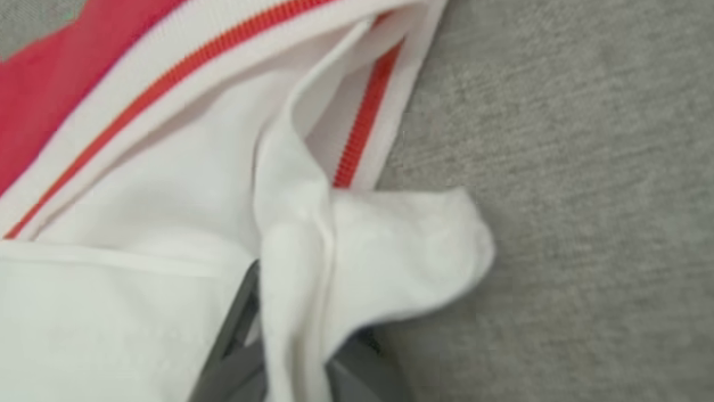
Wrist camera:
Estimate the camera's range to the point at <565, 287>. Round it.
8 centimetres
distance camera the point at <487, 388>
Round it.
8 centimetres
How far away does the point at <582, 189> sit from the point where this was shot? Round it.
8 centimetres
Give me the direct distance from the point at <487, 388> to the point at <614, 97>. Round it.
4 centimetres
